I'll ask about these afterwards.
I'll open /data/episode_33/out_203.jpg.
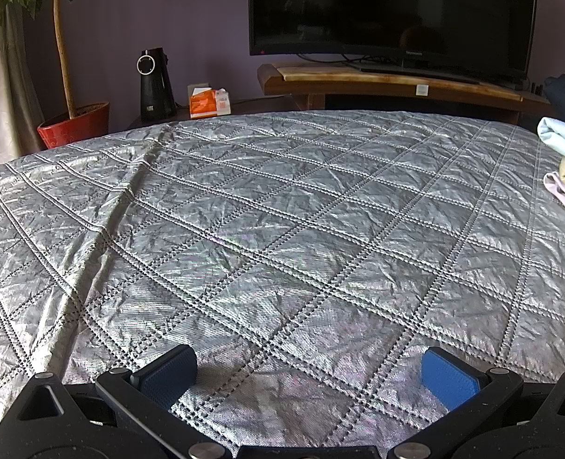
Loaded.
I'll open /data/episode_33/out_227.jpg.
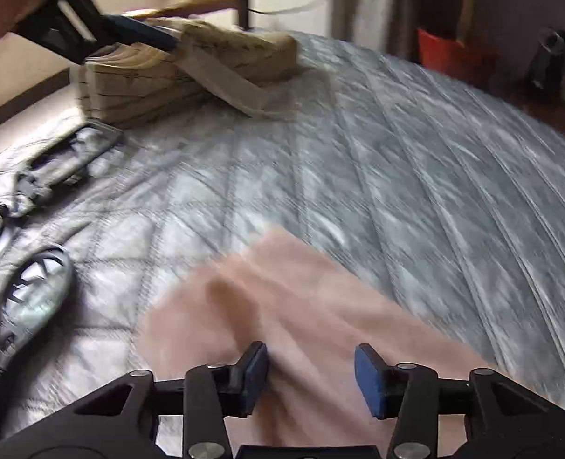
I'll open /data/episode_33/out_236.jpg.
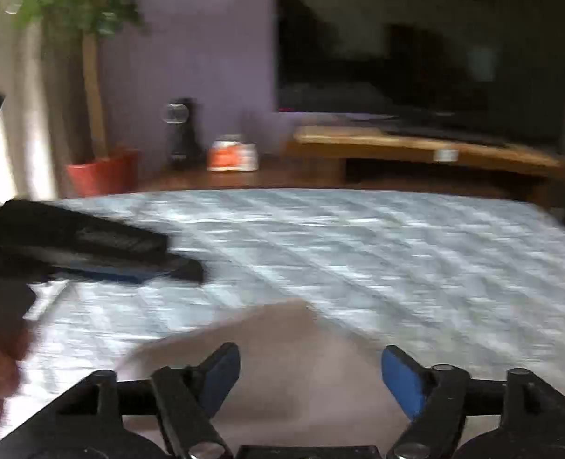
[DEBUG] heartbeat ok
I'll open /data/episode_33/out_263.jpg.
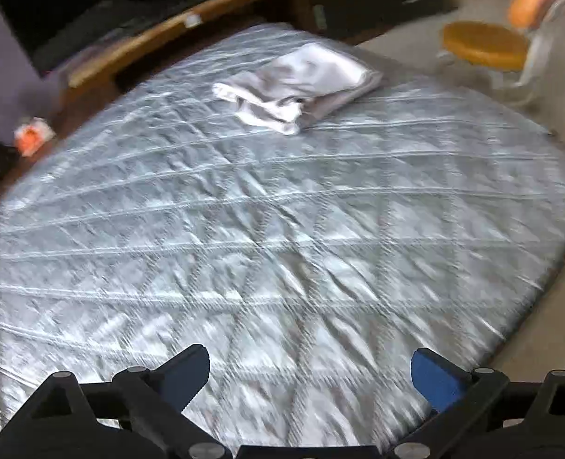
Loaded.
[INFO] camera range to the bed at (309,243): 9.0 inches
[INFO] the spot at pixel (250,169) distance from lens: 11.7 inches
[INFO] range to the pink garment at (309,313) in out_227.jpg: 5.5 inches
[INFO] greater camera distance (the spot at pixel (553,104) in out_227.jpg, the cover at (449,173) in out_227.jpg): the spot at pixel (553,104) in out_227.jpg
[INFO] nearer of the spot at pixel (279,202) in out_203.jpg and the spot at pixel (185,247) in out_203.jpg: the spot at pixel (185,247) in out_203.jpg
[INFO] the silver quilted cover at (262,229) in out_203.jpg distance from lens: 8.1 inches
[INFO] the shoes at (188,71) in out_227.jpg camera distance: 10.2 inches
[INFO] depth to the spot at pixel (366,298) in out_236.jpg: 8.7 inches
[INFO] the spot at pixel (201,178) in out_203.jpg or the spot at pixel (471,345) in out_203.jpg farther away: the spot at pixel (201,178) in out_203.jpg
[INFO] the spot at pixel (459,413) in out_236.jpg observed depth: 2.3 inches
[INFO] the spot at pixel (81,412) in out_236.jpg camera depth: 2.5 inches
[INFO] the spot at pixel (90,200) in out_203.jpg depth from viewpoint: 10.4 inches
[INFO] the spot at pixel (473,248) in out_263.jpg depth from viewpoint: 7.5 inches
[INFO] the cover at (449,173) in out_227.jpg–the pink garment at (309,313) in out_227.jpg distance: 6.1 inches
